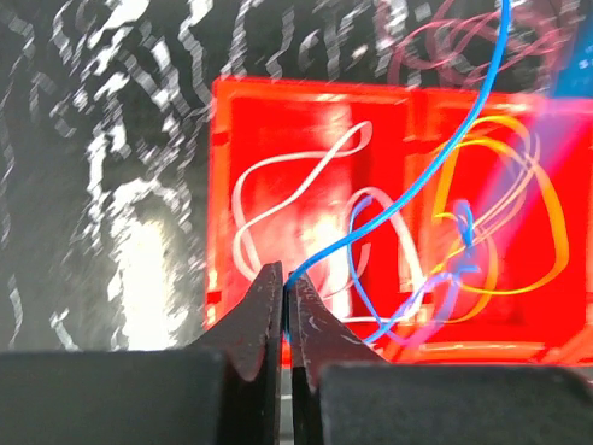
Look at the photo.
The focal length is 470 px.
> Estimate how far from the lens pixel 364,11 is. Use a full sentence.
Seen from the camera, pixel 364,11 lies at a depth of 353 millimeters.
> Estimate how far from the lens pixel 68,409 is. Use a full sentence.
Seen from the camera, pixel 68,409 lies at a depth of 32 millimeters.
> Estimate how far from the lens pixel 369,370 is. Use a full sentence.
Seen from the camera, pixel 369,370 lies at a depth of 41 millimeters.
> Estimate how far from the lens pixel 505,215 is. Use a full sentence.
Seen from the camera, pixel 505,215 lies at a depth of 354 millimeters.
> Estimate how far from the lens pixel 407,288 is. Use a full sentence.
Seen from the camera, pixel 407,288 lies at a depth of 275 millimeters.
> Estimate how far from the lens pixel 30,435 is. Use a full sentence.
Seen from the camera, pixel 30,435 lies at a depth of 30 millimeters.
